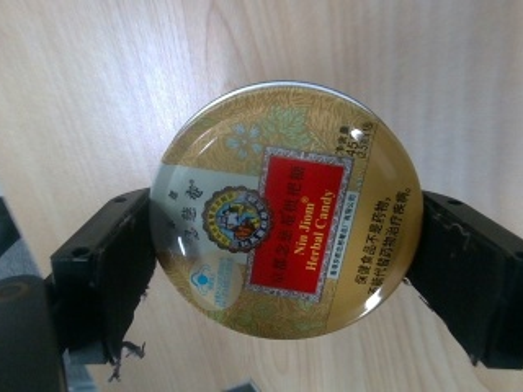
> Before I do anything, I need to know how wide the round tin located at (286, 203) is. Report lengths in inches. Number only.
2.6
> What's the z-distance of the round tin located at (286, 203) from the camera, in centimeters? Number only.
8.5
